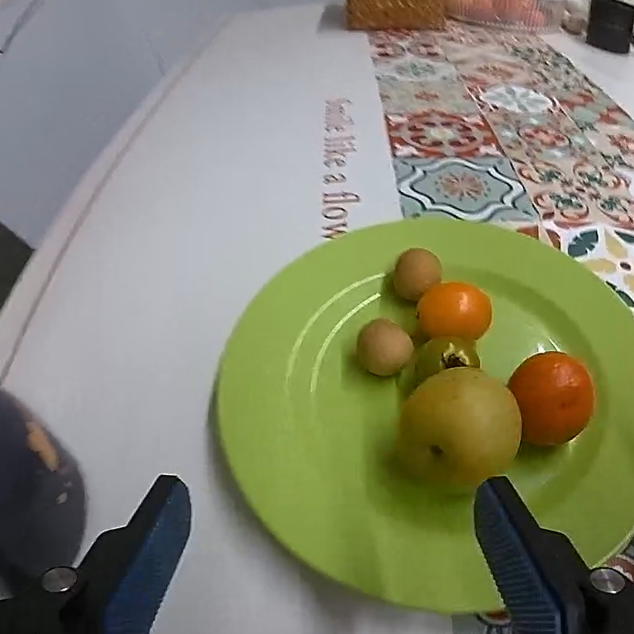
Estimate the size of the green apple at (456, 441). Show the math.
Physical span ≈ 4.6 cm
Edge pixels: (446, 486), (474, 368)
Apparent span = √((474 − 446)² + (486 − 368)²) = 121 px
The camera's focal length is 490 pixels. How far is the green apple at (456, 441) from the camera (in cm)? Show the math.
Depth = focal length × physical span ÷ apparent span = 490 × 4.6 ÷ 121 = 18.6 cm
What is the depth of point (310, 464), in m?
0.206
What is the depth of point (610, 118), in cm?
42.8
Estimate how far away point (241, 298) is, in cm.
28.9
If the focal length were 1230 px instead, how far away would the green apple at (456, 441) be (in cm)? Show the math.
Depth = focal length × physical span ÷ apparent span = 1230 × 4.6 ÷ 121 = 46.8 cm
